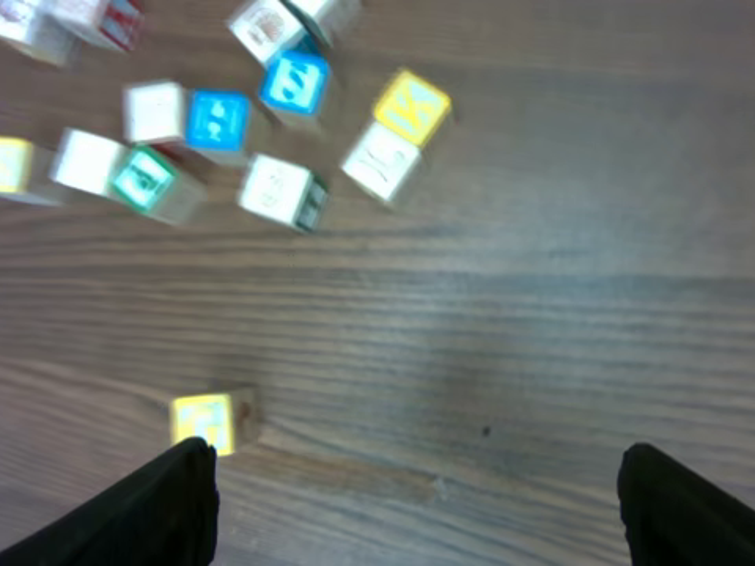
Operator: If this image were projected onto a thin screen and watched from behind the screen, would the white cube at pixel 282,195 appear to the right or left of the yellow block at pixel 414,104?
Robot: Right.
Operator: Scanning the image from right to left, is the yellow block at pixel 414,104 passed before the white cube at pixel 282,195?
Robot: Yes.
Operator: To drag the yellow cube at pixel 216,417 toward the middle of the image, which side of it do you hold, left or right?
Robot: Right.
Operator: Would the yellow block at pixel 414,104 have a smaller row number than the white cube at pixel 282,195 in an image array where row 0 is the top?
Robot: Yes.
